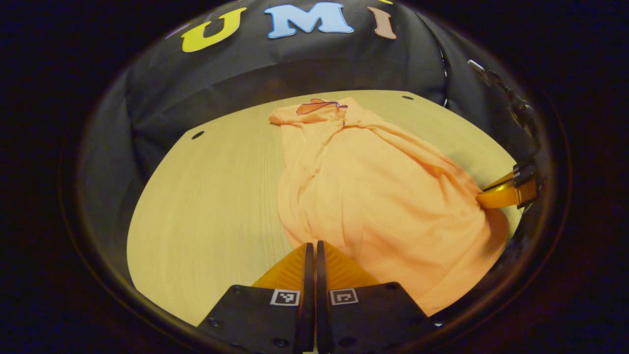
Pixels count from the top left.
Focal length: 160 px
Of the two, the black cloth wall at column 295, row 69 and the rumpled orange fabric shirt at column 373, row 191, the farther is the black cloth wall.
Between the surface at column 297, row 86 and the surface at column 296, row 185, the more distant from the lens is the surface at column 297, row 86.
The camera sees the surface at column 383, row 258 at a depth of 136 mm.
Of the surface at column 347, row 286 and the surface at column 271, row 241, the more distant from the viewpoint is the surface at column 271, row 241.
Judging by eye, the surface at column 278, row 132 is 345 mm from the camera.
